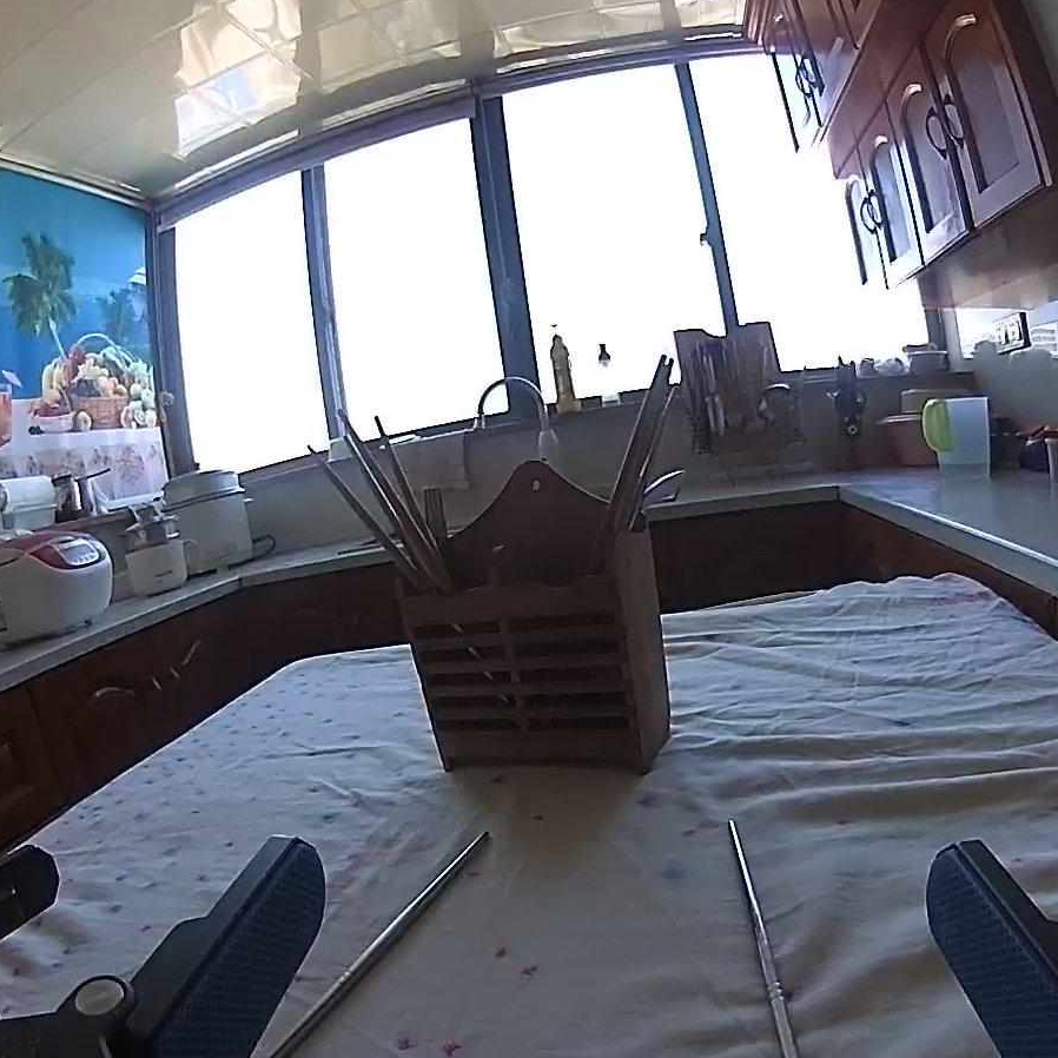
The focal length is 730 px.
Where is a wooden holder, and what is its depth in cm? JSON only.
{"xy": [543, 666], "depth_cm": 41.6}
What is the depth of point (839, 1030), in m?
0.197
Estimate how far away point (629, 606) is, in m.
0.401
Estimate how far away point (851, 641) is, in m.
0.586
